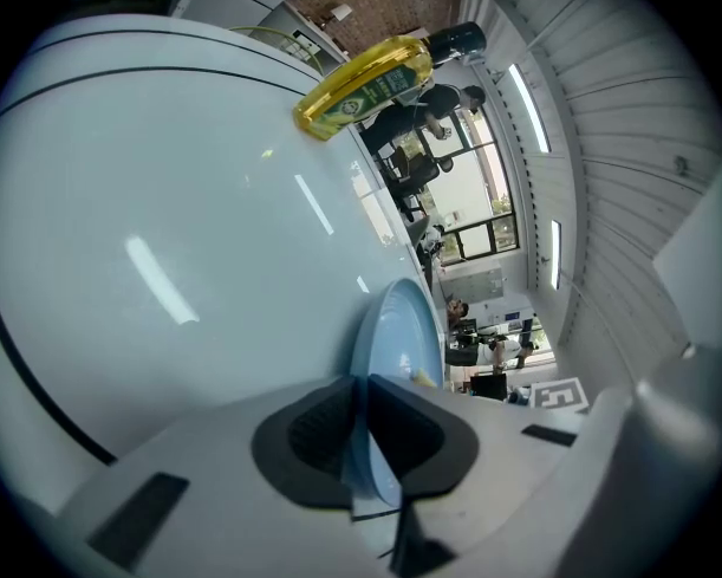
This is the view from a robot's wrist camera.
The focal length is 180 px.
Which is at a greater distance from the camera, the surface at (x=379, y=248) or the surface at (x=325, y=283)? the surface at (x=379, y=248)
Distance of the surface at (x=464, y=257) from the lens? No need to be exact. 432 cm
Which one is closer up, the surface at (x=495, y=309) or the surface at (x=293, y=260)? the surface at (x=293, y=260)
Which sits closer to the camera, the surface at (x=336, y=362) or the surface at (x=467, y=219), in this frame? the surface at (x=336, y=362)
Not the pixel distance, the real one: how far is the surface at (x=325, y=283) from the surface at (x=336, y=362)? No need to be exact. 6 cm
how far is it the surface at (x=293, y=260) to the surface at (x=464, y=257)
No need to be exact. 511 cm
